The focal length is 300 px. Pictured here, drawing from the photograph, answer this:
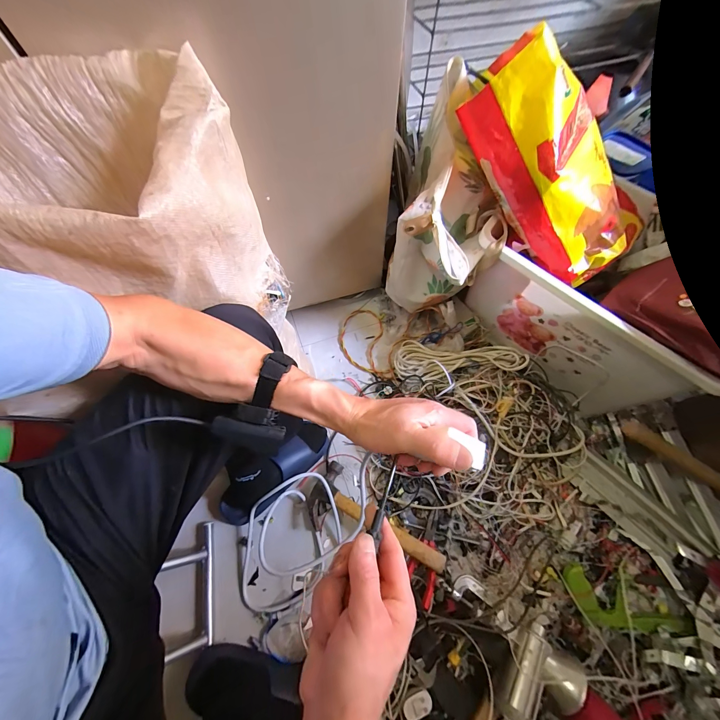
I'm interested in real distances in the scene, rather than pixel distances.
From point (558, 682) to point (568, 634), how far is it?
111mm

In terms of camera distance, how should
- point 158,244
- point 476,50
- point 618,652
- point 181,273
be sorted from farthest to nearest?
point 476,50
point 618,652
point 181,273
point 158,244

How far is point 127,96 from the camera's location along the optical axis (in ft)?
1.193

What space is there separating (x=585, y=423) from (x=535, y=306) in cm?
34.1

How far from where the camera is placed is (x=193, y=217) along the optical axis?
0.998 feet

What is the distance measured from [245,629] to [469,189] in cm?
101.5

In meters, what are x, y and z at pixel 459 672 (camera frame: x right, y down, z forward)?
(0.185, 0.581, 0.564)

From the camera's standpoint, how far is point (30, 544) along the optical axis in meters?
0.221

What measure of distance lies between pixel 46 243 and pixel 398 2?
53.6 centimetres

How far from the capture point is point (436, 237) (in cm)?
59.0

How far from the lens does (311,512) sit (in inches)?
26.16

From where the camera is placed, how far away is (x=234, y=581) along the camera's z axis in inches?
25.48

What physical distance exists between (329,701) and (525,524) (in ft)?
1.985

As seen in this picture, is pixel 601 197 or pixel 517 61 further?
pixel 601 197

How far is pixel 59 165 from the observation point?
1.234ft

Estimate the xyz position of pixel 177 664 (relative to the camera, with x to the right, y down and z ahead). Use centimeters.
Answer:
(-32.3, 54.1, 53.8)

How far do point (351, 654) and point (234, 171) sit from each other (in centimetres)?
51.3

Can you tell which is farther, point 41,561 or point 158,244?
point 158,244

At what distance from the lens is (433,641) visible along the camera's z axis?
1.896 feet

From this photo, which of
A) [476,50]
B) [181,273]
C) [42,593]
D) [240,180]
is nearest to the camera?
[42,593]

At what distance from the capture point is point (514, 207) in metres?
0.578

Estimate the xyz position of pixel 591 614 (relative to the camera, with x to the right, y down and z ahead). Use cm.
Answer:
(44.5, 49.0, 58.3)
